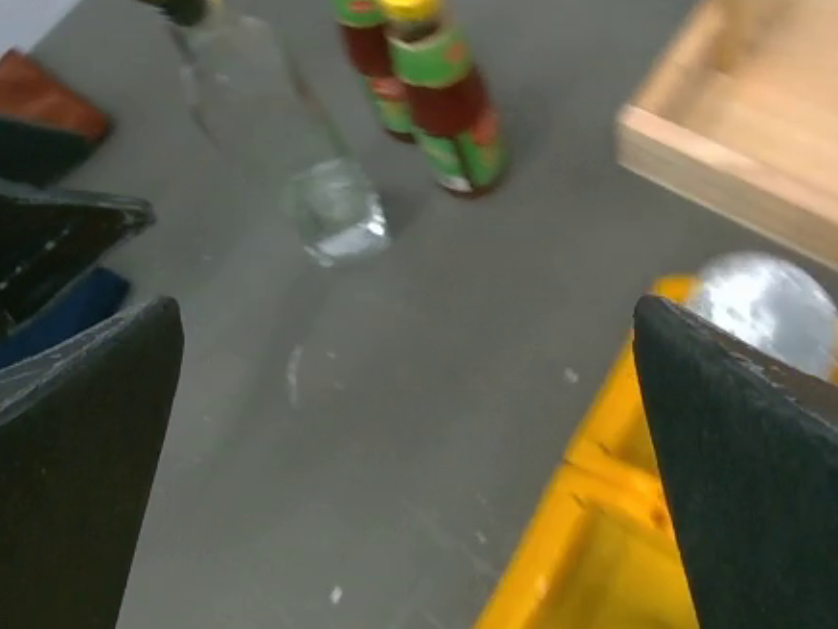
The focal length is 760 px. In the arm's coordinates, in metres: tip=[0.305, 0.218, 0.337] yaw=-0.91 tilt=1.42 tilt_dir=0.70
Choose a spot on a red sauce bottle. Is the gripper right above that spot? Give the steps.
Red sauce bottle: pixel (454, 118)
Spot straight below the gripper: (530, 528)
Offset right in the picture ≈ -0.024 m
Offset up in the picture ≈ 0.216 m
Picture right, in the arm's axes = (cos(yaw), sin(yaw)) = (cos(-0.91), sin(-0.91)) = (0.614, -0.790)
Picture up, in the arm's axes = (-sin(yaw), cos(yaw)) = (0.790, 0.614)
Move = offset right * picture right + offset up * picture up = -0.024 * (0.614, -0.790) + 0.216 * (0.790, 0.614) = (0.156, 0.152) m
Goal = tip + move = (0.305, 0.218) + (0.156, 0.152) = (0.461, 0.370) m
Length of the move = sqrt(0.156^2 + 0.152^2) = 0.218 m
Lined up (within 0.02 m)? 0.218 >= 0.02, so no
